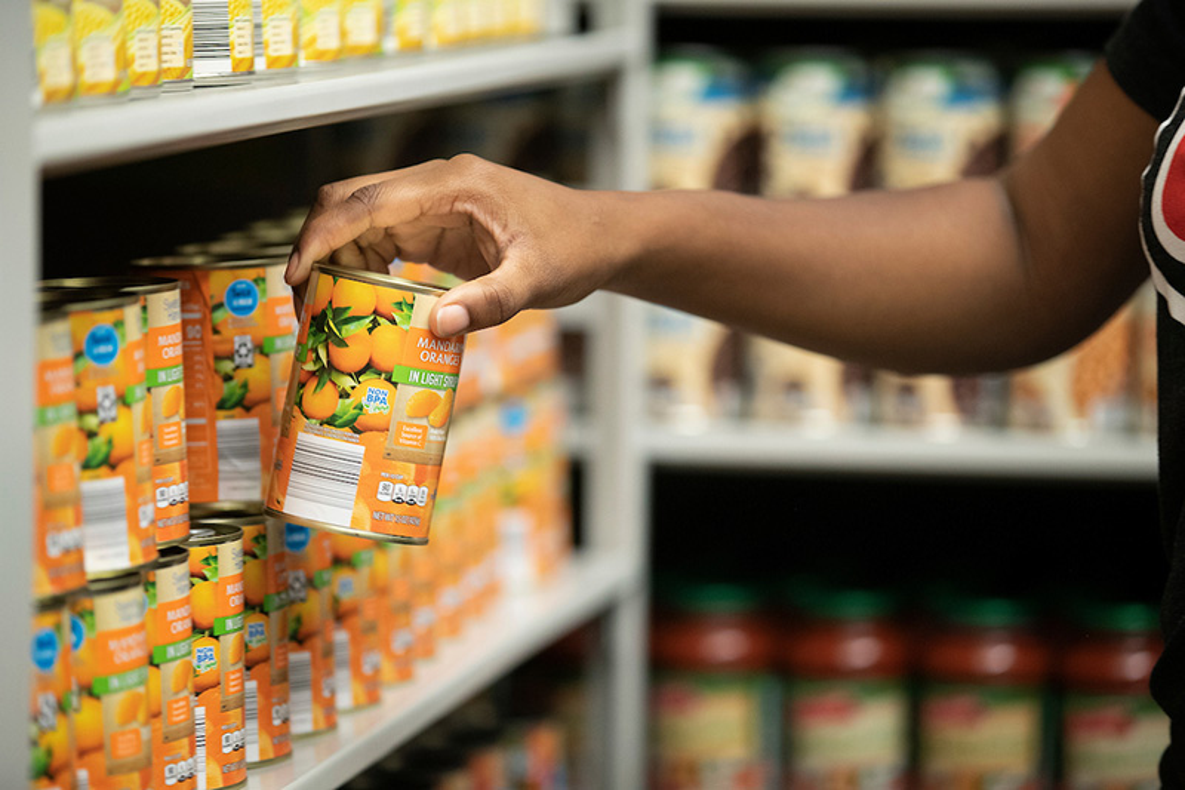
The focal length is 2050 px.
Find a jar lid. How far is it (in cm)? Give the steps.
Position in the image: (708, 596)
Opposite edges: (656, 592), (760, 601)
Size in pixels = sqrt((760 - 656)^2 + (601 - 592)^2) = 104 px
Actual size: about 7.7 cm
Distance from the camera = focal length * actual size / size in pixels = 2050 * 7.7 / 104 = 151.8 cm
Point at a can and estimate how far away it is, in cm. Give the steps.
Position in the image: (57, 464)
Opposite edges: (54, 310), (57, 592)
Size in pixels = sqrt((57 - 54)^2 + (592 - 310)^2) = 282 px
Actual size: about 11.7 cm
Distance from the camera = focal length * actual size / size in pixels = 2050 * 11.7 / 282 = 85.1 cm
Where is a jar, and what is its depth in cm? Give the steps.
Position in the image: (982, 695)
Opposite edges: (976, 786), (988, 598)
Size in pixels = sqrt((988 - 976)^2 + (786 - 598)^2) = 188 px
Actual size: about 13.4 cm
Distance from the camera = focal length * actual size / size in pixels = 2050 * 13.4 / 188 = 146.1 cm
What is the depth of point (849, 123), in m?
1.47
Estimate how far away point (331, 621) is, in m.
1.06
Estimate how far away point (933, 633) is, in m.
1.49
